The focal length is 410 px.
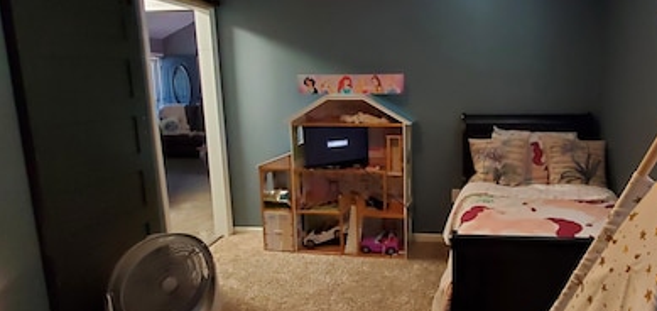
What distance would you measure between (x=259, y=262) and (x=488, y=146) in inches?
74.4

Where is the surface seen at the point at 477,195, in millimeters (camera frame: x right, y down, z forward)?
(935, 248, 2443)

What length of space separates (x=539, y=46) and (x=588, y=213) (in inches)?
58.0

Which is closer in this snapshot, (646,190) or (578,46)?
(646,190)

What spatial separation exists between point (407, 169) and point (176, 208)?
2.74 meters

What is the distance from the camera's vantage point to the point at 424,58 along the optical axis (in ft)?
10.3

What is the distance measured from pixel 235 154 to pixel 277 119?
1.63ft

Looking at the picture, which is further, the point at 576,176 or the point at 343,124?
the point at 343,124

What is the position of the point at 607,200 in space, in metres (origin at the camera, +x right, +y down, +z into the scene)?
(1.63, 0.27, 2.15)

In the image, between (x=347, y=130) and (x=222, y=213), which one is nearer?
(x=347, y=130)

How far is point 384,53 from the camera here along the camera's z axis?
3230 millimetres

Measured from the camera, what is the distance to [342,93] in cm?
326

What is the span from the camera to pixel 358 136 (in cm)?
322

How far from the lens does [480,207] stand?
221 centimetres

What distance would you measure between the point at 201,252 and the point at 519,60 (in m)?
2.51

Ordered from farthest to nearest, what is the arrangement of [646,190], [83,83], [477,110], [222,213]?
[222,213]
[477,110]
[83,83]
[646,190]

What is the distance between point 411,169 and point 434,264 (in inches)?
31.0

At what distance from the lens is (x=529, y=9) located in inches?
111

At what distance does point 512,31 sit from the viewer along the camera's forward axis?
9.49 feet

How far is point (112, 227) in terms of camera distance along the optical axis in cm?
271

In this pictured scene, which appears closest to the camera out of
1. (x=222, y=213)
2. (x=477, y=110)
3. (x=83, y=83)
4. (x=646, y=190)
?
(x=646, y=190)

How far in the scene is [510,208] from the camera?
83.8 inches

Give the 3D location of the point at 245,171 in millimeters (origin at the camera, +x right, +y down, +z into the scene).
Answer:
(-663, 134, 3792)
